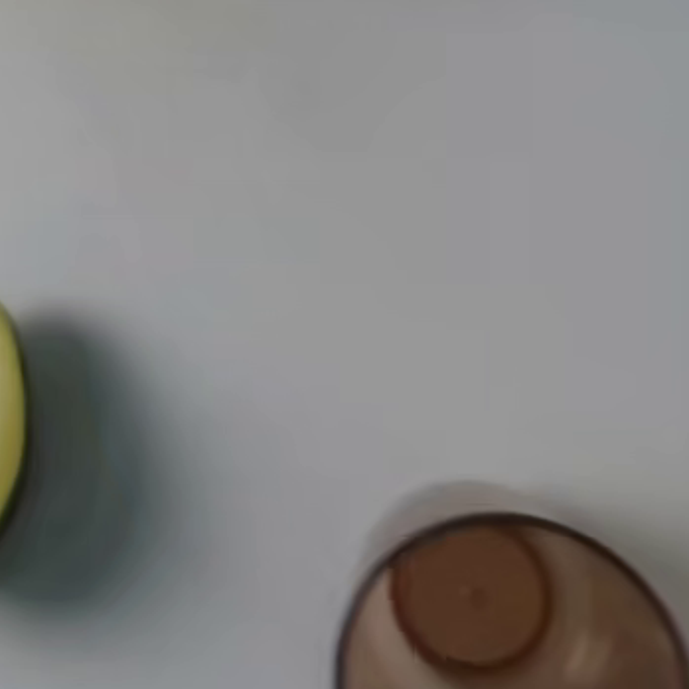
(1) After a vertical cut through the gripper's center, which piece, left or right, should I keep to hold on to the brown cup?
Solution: right
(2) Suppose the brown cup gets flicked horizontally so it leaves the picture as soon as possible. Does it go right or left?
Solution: right
